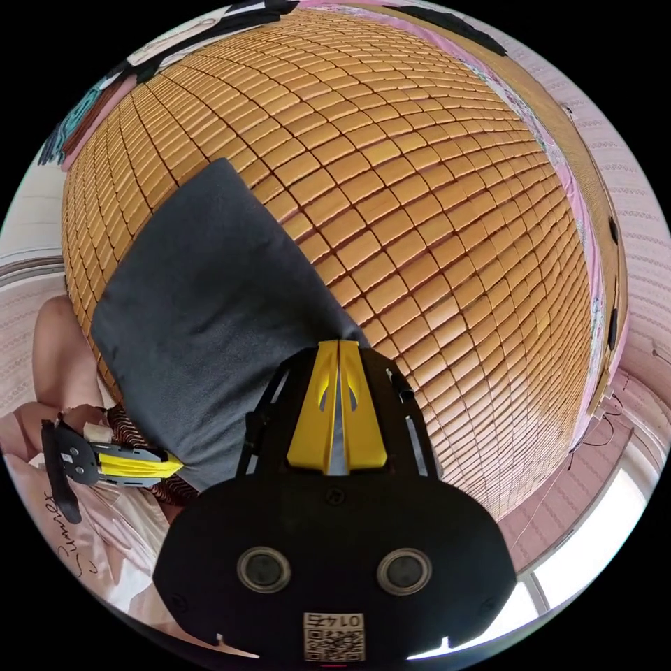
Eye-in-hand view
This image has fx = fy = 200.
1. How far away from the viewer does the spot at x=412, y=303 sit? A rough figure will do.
approx. 18 centimeters
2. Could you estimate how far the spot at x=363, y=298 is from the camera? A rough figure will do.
approx. 17 centimeters
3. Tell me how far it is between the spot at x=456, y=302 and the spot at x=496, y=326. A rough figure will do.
approx. 8 centimeters
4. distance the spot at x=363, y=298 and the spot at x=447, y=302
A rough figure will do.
approx. 9 centimeters
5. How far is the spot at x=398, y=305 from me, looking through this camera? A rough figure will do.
approx. 18 centimeters
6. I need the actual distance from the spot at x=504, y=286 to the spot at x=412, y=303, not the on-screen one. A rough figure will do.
approx. 14 centimeters
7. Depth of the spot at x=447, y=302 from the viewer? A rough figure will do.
approx. 18 centimeters
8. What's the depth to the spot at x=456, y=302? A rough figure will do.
approx. 18 centimeters
